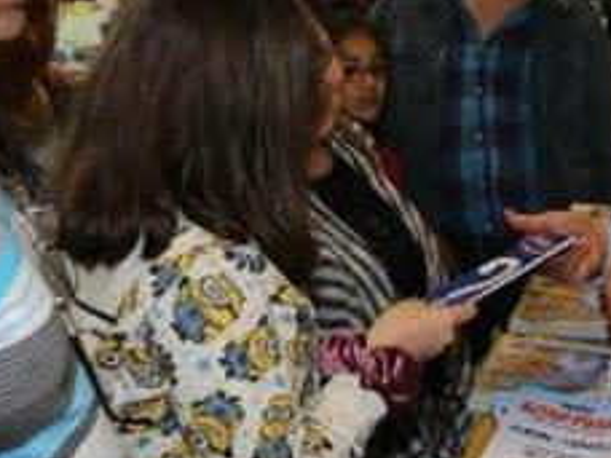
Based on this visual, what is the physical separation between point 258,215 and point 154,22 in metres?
0.29

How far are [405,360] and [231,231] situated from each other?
327mm

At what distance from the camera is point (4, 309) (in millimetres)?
924

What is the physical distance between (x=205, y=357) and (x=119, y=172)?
26 cm

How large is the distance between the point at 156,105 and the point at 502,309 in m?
1.80

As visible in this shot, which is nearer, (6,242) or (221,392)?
(6,242)

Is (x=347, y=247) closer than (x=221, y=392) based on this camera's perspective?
No

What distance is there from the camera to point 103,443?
1114 millimetres

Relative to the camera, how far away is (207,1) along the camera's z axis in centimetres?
168

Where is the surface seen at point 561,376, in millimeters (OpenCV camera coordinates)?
(412, 236, 2078)

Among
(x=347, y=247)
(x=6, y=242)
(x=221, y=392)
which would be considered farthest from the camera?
(x=347, y=247)

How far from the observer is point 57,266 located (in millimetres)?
1687

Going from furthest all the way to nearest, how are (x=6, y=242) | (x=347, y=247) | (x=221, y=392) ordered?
(x=347, y=247) > (x=221, y=392) > (x=6, y=242)

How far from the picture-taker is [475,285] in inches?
71.7

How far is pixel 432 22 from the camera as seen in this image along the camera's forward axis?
11.7ft

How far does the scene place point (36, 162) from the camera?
2877 millimetres

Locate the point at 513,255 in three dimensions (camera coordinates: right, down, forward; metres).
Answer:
(0.32, 0.04, 1.98)

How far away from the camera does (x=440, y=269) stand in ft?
7.91

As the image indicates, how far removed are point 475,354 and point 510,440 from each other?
59.1 inches

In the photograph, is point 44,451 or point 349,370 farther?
point 349,370

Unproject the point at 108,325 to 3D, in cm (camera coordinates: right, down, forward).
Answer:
(-24, 12, 163)

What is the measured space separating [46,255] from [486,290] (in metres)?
0.59

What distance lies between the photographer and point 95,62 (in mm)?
1757
